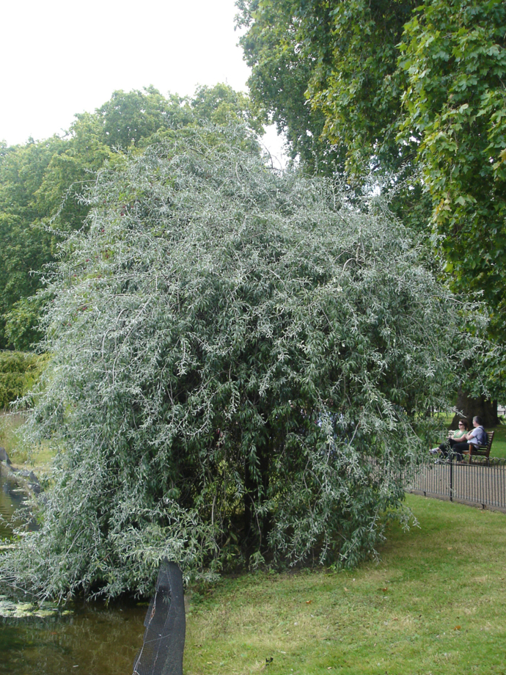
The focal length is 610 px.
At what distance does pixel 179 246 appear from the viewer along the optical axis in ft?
25.0

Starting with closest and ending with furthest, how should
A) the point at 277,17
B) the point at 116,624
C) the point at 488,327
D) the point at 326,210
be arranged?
1. the point at 116,624
2. the point at 326,210
3. the point at 488,327
4. the point at 277,17

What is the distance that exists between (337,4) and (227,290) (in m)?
6.32

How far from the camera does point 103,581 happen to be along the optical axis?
816cm

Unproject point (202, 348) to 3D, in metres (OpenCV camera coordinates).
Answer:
(-0.63, 0.14, 7.52)

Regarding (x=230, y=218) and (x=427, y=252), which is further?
(x=427, y=252)

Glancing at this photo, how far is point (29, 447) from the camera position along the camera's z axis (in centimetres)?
847

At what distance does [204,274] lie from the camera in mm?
7351

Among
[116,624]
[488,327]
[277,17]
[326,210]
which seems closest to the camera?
[116,624]

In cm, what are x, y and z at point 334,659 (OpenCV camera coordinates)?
(67, 268, 507)

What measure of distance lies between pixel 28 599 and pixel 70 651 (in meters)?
1.91

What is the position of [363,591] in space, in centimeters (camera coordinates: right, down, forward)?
(125, 288, 691)

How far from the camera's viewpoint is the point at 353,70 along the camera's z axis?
11.0 metres

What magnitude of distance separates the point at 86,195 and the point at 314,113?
37.7ft

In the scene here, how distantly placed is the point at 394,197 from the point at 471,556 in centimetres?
1034

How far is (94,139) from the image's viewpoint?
1073 inches

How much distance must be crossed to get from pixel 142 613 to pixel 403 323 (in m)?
4.90

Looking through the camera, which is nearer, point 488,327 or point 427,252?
point 427,252

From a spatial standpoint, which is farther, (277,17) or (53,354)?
(277,17)

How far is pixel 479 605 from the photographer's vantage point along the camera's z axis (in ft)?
20.3

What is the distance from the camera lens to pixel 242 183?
336 inches

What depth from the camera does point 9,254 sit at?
3078cm

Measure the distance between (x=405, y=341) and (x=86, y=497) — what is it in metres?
4.36
